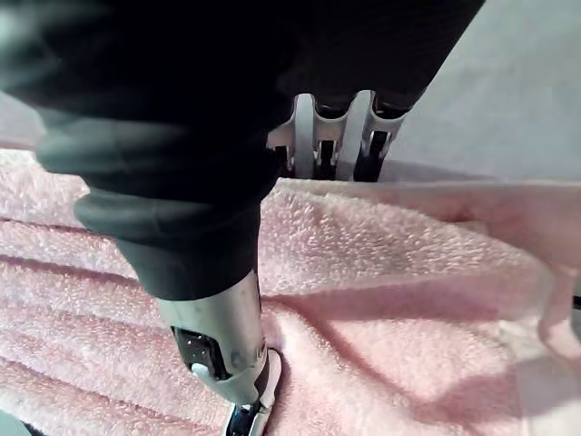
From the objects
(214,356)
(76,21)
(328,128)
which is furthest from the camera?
(328,128)

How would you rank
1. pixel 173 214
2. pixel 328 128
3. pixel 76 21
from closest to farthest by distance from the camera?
pixel 76 21 → pixel 173 214 → pixel 328 128

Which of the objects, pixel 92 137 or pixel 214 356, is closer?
pixel 92 137

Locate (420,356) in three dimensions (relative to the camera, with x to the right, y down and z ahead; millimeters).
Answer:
(74, 68, 146)

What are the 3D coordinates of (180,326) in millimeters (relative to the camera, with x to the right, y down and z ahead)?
(-29, 28, 77)

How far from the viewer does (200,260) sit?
0.07 meters

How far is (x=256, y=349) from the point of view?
3.59 inches

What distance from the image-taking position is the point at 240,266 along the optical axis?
7.4 cm

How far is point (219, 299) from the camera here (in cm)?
7.5

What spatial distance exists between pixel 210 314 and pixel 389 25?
7.6cm

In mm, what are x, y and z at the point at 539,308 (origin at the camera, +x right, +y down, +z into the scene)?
(137, 43, 144)

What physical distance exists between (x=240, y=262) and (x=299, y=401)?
0.11 metres

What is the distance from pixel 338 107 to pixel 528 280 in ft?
0.42

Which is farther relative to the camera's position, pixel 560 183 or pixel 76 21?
pixel 560 183

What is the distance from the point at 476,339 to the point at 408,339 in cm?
3.9

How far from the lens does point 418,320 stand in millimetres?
148

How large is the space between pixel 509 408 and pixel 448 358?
1.51 inches

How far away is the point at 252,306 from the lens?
0.09 m

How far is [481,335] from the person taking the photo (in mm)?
151

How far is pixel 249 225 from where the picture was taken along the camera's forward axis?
0.07 m

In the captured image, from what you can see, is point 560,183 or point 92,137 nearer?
point 92,137

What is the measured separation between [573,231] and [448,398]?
108 mm

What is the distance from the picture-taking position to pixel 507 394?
0.463 feet
